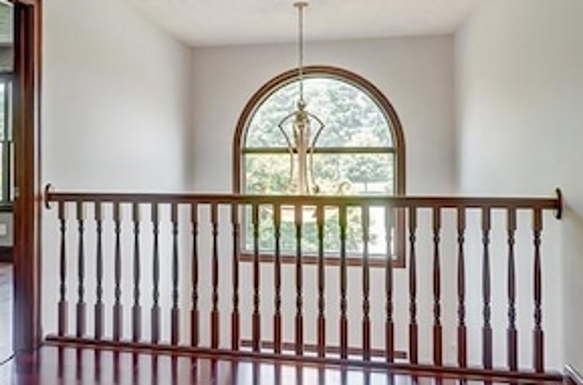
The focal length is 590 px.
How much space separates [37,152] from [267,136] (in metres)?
3.26

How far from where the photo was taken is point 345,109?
610 centimetres

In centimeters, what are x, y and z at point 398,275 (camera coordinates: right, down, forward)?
(103, 80, 612)

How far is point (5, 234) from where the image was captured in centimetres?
654

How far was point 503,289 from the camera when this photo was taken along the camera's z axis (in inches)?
166

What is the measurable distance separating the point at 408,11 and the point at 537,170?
2.06 meters

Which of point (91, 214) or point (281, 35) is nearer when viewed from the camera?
point (91, 214)

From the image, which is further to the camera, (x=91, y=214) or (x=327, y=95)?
(x=327, y=95)

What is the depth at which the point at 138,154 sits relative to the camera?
15.5 ft

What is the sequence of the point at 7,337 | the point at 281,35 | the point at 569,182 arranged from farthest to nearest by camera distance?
the point at 281,35
the point at 7,337
the point at 569,182

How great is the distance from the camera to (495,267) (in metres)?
4.38

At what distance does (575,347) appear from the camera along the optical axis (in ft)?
9.38

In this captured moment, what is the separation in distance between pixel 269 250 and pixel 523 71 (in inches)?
136

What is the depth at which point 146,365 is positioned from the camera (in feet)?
10.0

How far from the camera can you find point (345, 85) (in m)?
6.09

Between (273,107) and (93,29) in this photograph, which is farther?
(273,107)

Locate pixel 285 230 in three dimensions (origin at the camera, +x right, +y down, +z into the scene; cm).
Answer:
(-9, 39, 627)

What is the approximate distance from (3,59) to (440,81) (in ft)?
15.6

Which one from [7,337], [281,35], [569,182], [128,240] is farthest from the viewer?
[281,35]

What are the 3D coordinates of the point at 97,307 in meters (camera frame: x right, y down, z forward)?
(-1.12, 0.65, 3.35)

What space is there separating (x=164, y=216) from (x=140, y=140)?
29.8 inches

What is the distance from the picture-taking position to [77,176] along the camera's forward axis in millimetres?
3656

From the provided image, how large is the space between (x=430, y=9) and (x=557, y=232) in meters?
2.44
